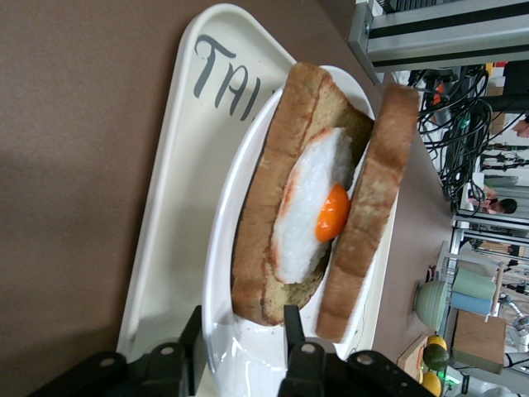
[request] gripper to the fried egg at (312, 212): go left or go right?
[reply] Right
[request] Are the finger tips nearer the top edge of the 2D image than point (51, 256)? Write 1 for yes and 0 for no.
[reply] 0
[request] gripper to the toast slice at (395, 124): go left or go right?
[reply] Right
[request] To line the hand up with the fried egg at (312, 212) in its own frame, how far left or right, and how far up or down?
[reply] 3.4 centimetres right, 5.6 centimetres up
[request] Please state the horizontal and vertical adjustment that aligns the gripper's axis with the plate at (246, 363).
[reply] 0.1 centimetres left, 2.8 centimetres down
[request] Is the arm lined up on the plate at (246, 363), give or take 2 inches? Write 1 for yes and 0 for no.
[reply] 1
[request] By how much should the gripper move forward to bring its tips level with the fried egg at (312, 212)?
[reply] 0.9 centimetres
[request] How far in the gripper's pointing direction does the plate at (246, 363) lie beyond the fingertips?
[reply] 1.0 centimetres
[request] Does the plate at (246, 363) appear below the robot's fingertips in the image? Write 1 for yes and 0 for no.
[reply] 1
